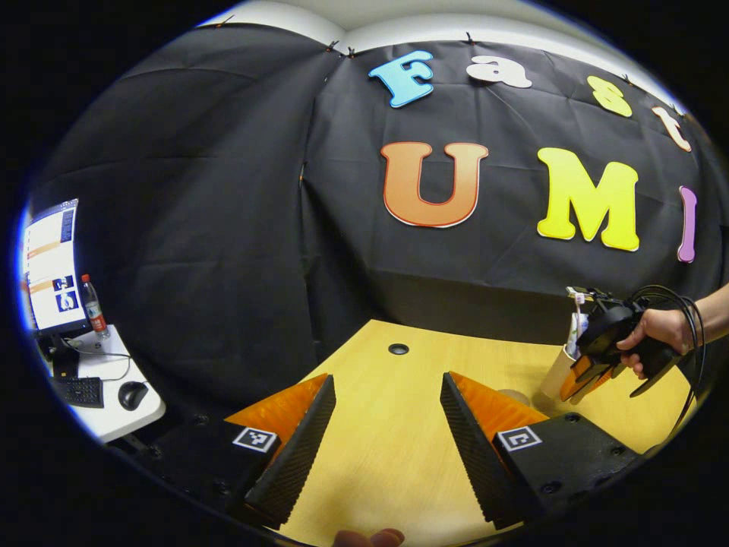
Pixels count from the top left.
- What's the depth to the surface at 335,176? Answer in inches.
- 27.2 in
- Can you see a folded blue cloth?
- no
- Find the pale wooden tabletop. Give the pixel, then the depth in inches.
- 380,441, 12.1 in
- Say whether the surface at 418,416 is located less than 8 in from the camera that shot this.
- no
